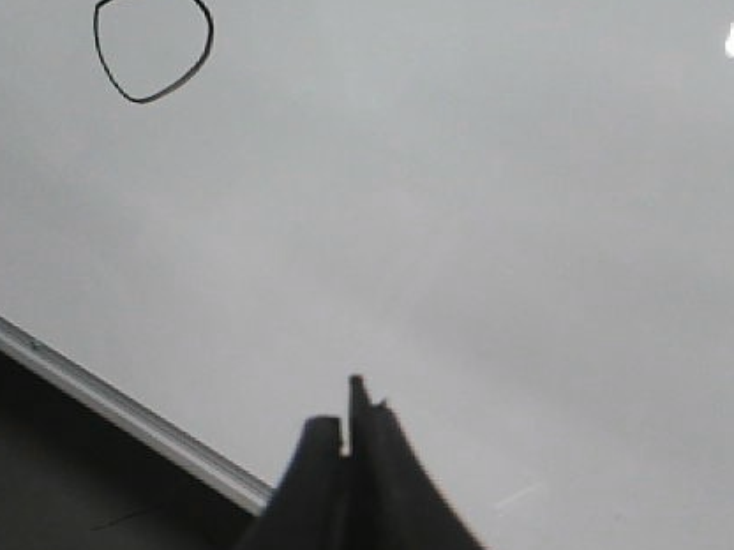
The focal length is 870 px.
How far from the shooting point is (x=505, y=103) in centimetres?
35.3

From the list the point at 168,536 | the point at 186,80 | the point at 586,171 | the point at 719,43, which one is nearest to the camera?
the point at 719,43

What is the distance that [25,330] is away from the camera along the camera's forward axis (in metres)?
0.495

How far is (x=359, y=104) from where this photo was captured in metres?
0.383

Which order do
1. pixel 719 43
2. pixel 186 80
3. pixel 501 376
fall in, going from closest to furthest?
pixel 719 43 → pixel 501 376 → pixel 186 80

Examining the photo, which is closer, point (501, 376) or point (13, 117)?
point (501, 376)

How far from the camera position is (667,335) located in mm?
343

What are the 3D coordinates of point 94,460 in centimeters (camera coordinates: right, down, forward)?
(-37.3, 25.4, 119.1)

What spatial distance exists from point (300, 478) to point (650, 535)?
0.308 metres

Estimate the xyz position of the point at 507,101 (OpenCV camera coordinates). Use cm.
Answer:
(5.7, -7.1, 35.3)

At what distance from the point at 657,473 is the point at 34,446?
1030 millimetres

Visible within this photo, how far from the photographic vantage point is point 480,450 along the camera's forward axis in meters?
0.390

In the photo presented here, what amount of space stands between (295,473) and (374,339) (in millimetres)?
305

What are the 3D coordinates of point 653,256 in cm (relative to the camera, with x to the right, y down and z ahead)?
(11.0, -0.7, 33.9)

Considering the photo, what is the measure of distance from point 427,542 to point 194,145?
1.201 feet

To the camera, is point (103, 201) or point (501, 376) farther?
point (103, 201)

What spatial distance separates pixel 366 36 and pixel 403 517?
0.318 metres

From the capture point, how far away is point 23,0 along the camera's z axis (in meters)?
0.452

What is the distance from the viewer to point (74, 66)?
1.465 feet

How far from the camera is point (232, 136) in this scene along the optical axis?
1.363 feet

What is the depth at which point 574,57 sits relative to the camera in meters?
0.339

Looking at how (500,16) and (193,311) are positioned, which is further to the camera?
(193,311)

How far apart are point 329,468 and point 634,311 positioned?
0.894 feet
